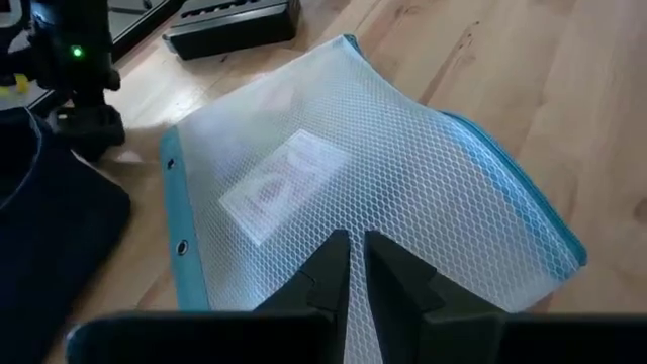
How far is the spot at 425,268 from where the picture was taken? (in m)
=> Roughly 0.075 m from the viewpoint.
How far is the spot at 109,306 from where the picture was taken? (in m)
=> Roughly 0.271 m from the viewpoint.
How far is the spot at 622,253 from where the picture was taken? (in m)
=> Roughly 0.210 m from the viewpoint.
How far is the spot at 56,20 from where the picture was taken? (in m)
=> Roughly 0.272 m from the viewpoint.
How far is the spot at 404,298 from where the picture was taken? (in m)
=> Roughly 0.065 m from the viewpoint.
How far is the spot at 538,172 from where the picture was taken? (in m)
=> Roughly 0.254 m from the viewpoint.
